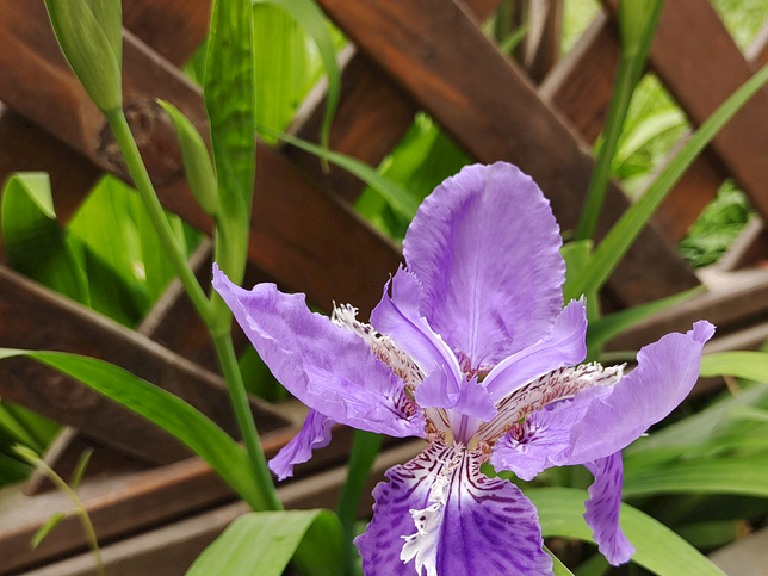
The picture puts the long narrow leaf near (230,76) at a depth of 21.7 cm.
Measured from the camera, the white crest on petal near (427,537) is 18.5 cm away.
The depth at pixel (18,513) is 32.0 cm.
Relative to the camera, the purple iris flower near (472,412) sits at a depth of 19.5 cm.
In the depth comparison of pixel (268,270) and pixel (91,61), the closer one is pixel (91,61).
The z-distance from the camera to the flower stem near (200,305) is 22.7 cm.
